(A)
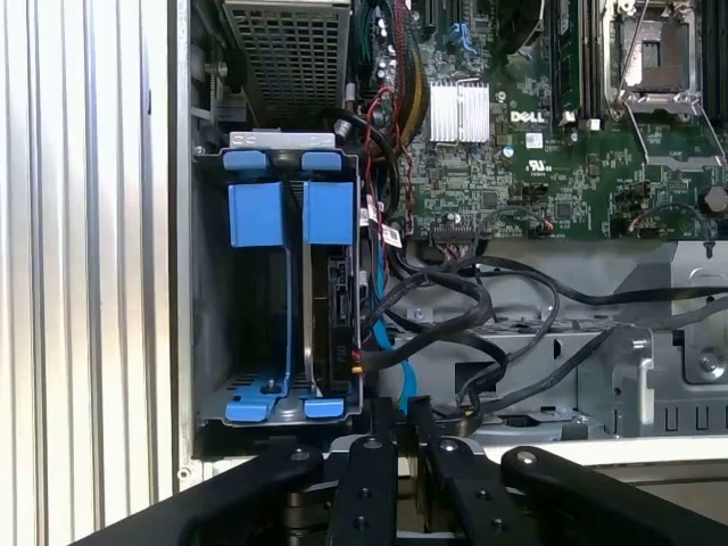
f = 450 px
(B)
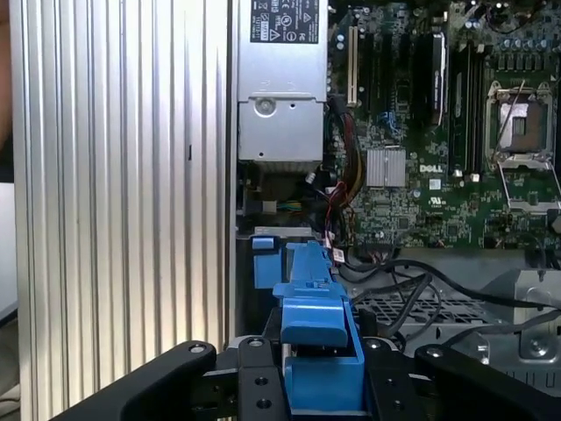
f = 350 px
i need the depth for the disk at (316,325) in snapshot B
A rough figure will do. It's 11 cm away.
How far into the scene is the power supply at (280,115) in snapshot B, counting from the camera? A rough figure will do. Maybe 26 cm.
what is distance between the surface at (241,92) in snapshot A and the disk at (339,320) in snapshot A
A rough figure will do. Approximately 12 cm.
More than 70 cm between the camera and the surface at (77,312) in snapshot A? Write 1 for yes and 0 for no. 0
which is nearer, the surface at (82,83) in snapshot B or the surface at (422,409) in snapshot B Should be the surface at (422,409) in snapshot B.
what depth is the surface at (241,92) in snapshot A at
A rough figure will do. Roughly 22 cm.
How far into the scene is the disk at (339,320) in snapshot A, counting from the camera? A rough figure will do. 20 cm from the camera.
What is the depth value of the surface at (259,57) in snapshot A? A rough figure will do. Its depth is about 22 cm.
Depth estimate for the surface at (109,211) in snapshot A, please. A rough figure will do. About 33 cm.
